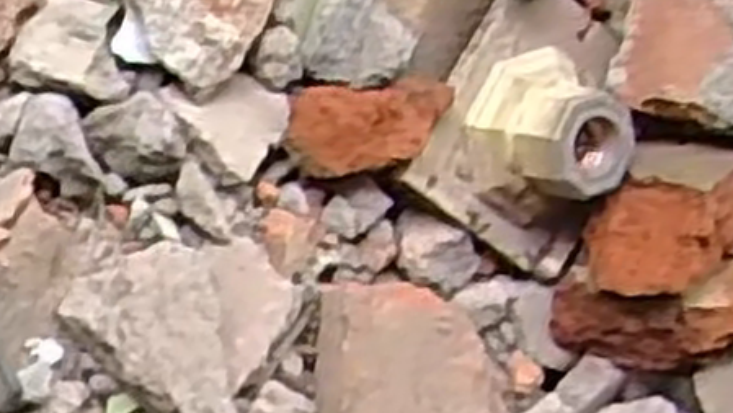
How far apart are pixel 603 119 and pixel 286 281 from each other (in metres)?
0.18

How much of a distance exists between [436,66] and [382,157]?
0.07m

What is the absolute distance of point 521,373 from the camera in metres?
0.70

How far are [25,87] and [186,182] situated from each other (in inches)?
3.50

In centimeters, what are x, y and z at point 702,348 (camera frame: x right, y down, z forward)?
(17.2, 7.3, 67.8)

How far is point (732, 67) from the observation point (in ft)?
2.15

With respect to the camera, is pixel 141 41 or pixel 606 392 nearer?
pixel 141 41

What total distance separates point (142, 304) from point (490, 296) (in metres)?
0.20

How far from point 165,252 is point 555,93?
8.36 inches

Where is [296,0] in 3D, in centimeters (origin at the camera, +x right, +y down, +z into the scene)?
(-3.5, -10.3, 65.3)

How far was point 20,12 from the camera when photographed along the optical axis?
1.973ft

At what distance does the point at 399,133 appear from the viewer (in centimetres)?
64.2

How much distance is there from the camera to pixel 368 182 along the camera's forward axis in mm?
664

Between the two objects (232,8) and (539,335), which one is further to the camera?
(539,335)

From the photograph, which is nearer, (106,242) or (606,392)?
(106,242)

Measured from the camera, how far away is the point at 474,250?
68.8 cm

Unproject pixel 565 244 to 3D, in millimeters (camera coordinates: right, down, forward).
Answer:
(107, 20, 707)

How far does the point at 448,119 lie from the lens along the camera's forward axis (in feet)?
2.18

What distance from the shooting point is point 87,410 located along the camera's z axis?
61.1 cm

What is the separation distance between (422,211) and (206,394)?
0.520 feet

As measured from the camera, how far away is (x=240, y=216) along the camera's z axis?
0.65 metres
